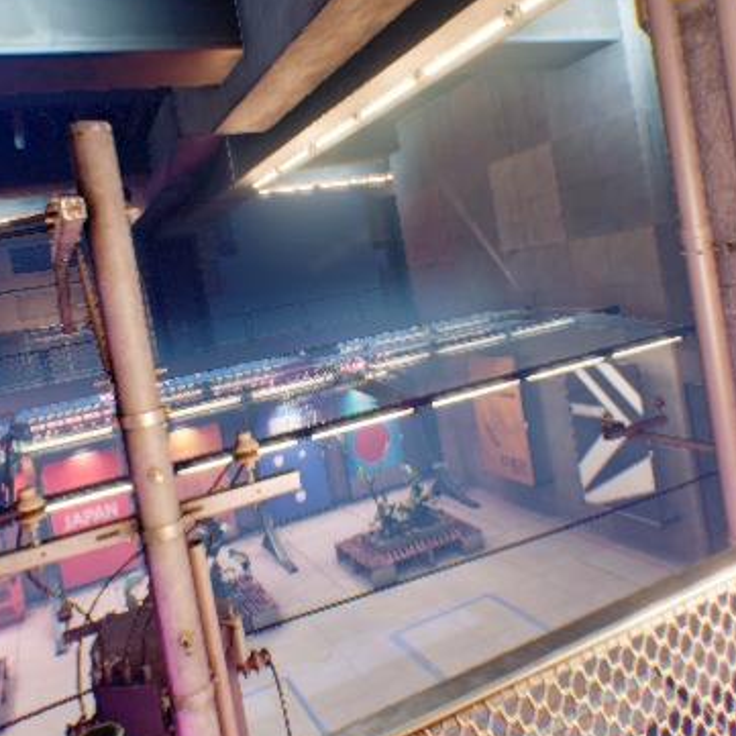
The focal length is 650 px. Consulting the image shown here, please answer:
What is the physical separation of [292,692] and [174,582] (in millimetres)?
13927

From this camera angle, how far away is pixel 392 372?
27.8 meters

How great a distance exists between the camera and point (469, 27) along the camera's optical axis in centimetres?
940

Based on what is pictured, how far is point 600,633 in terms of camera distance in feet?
4.48

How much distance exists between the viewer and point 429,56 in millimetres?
10365

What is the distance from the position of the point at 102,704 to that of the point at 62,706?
15265 millimetres

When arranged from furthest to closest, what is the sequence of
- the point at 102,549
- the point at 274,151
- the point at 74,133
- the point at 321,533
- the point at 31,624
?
the point at 321,533, the point at 102,549, the point at 31,624, the point at 274,151, the point at 74,133

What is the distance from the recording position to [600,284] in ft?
63.4

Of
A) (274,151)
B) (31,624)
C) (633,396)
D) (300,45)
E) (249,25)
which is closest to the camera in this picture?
(300,45)

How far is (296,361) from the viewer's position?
1740 centimetres

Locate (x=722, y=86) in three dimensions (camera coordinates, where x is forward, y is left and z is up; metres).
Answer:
(4.92, -2.60, 2.10)

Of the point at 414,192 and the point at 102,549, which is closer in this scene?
the point at 102,549

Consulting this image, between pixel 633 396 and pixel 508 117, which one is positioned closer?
pixel 633 396

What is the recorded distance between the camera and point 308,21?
9.56 metres

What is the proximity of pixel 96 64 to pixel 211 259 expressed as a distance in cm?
3355

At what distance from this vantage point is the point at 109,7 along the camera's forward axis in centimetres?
1096

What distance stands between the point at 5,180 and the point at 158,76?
10.4 metres

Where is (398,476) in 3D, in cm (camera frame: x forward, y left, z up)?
(2804, -112, -439)

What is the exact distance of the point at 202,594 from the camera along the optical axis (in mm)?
3378

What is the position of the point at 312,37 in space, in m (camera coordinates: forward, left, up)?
(10.15, 0.92, 5.41)

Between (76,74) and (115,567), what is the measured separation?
17.2m

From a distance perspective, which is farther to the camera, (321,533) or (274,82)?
(321,533)

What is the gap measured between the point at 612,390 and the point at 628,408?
646 mm
